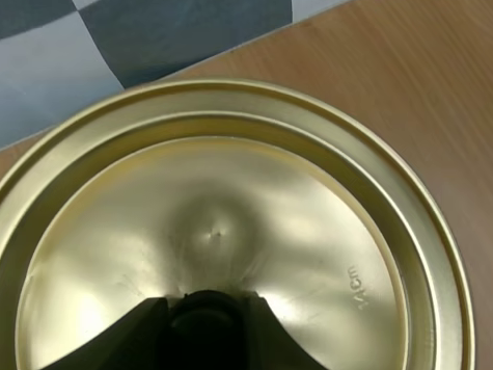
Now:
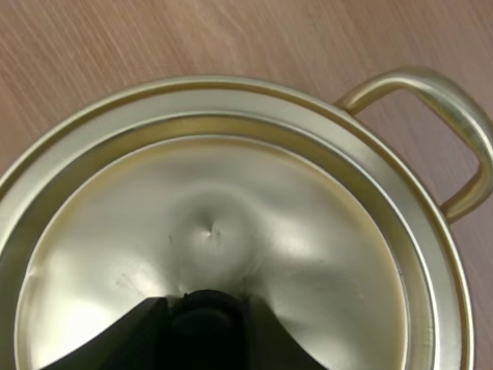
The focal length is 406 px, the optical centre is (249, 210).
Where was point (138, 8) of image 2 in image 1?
hidden
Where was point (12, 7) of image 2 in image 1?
hidden
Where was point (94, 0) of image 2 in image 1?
hidden
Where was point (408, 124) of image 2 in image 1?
hidden
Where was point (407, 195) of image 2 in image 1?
moved
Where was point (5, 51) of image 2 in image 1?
hidden
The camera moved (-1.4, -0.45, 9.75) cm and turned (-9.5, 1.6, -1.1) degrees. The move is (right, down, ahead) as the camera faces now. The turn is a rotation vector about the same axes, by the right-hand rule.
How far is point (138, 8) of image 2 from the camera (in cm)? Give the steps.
Same point in image 1: hidden, so can't triangulate
Depth ≈ 21.0 cm
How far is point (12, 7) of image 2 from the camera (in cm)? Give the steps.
Same point in image 1: hidden, so can't triangulate
Depth ≈ 20.7 cm
